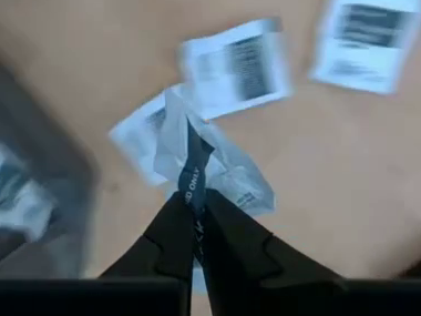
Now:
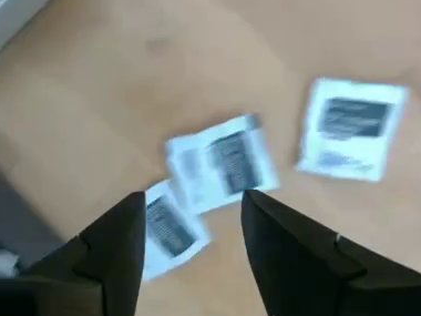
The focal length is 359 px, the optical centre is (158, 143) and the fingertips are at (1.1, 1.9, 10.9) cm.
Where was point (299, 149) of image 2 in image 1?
[315, 55]
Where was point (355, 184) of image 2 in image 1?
[365, 95]
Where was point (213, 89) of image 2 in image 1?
out of view
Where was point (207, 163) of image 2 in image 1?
[223, 67]
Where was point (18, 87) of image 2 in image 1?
out of view
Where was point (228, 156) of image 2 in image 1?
[244, 61]
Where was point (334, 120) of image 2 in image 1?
[351, 28]
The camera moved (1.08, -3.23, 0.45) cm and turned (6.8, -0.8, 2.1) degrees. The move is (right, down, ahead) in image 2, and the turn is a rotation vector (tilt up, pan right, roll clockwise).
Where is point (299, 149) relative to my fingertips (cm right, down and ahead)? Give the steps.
Same point in image 1: (315, 55)
Lens distortion: small
Without the rotation = (315, 55) rotated by (-6.8, 0.8, -2.1) degrees = (315, 93)
Disparity in y = 93 − 149 = -56 px
Pixels from centre = 93 − 143 = -50 px
Depth = (focal length × move down − pixels from centre × move ahead) / disparity = (359 × (-3.23) − (-50) × 0.45) / (-56) = (-1159.57 − (-22.5)) / (-56) = -1137.07 / (-56) = 20.3 cm
Right of the camera = (x − centre x) × depth / focal length = (299 − 158) × 20.3 / 359 = 8.0 cm
Down from the camera = (y − centre y) × depth / focal length = (149 − 143) × 20.3 / 359 = 0.3 cm
From the fingertips = (right, down, depth) − fingertips = (8.0, 0.3, 20.3) − (1.1, 1.9, 10.9) = (6.9, -1.6, 9.4) cm
Between the fingers? no
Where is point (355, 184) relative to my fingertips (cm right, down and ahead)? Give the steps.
Same point in image 1: (365, 95)
Lens distortion: small
Without the rotation = (365, 95) rotated by (-6.8, 0.8, -2.1) degrees = (368, 130)
Disparity in y = 130 − 184 = -54 px
Pixels from centre = 130 − 143 = -13 px
Depth = (focal length × move down − pixels from centre × move ahead) / disparity = (359 × (-3.23) − (-13) × 0.45) / (-54) = (-1159.57 − (-5.85)) / (-54) = -1153.72 / (-54) = 21.4 cm
Right of the camera = (x − centre x) × depth / focal length = (355 − 158) × 21.4 / 359 = 11.7 cm
Down from the camera = (y − centre y) × depth / focal length = (184 − 143) × 21.4 / 359 = 2.4 cm
From the fingertips = (right, down, depth) − fingertips = (11.7, 2.4, 21.4) − (1.1, 1.9, 10.9) = (10.6, 0.5, 10.5) cm
Between the fingers? no
